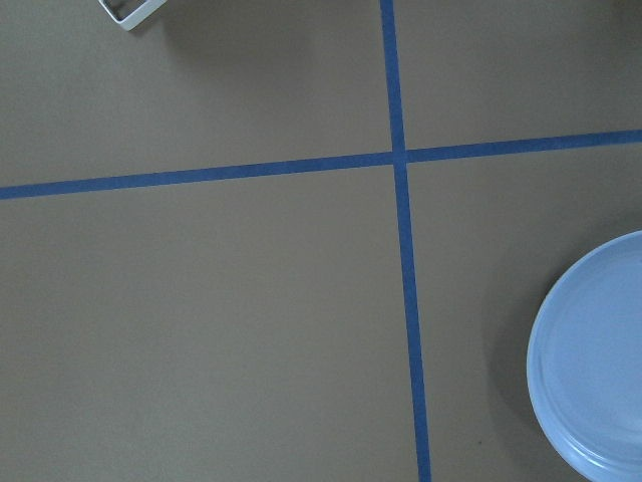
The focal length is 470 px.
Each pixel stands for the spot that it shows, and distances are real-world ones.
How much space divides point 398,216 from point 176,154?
0.175 metres

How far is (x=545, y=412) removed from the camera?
1.149ft

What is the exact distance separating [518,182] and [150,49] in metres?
0.292

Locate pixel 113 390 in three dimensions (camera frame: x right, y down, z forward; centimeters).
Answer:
(-16.3, 11.5, 36.7)

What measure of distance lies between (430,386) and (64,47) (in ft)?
1.250

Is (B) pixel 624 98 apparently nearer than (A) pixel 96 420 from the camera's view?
Yes

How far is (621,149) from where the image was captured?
1.111 ft

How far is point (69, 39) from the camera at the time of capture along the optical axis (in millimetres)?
356

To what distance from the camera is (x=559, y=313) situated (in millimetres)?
346

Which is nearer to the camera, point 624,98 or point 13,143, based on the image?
point 624,98

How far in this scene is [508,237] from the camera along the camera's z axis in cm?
34.5

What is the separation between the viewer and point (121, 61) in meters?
0.354

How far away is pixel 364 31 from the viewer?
0.344m

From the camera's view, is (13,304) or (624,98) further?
(13,304)

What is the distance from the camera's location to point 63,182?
1.190ft

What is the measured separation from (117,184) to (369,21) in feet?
0.744

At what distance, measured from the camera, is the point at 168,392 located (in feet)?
1.197

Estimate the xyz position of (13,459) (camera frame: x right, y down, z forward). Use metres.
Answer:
(-0.250, 0.175, 0.375)

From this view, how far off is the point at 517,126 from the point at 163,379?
12.97 inches

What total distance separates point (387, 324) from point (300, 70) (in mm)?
201

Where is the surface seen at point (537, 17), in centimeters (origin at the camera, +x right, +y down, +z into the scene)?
(15.6, -16.4, 33.7)
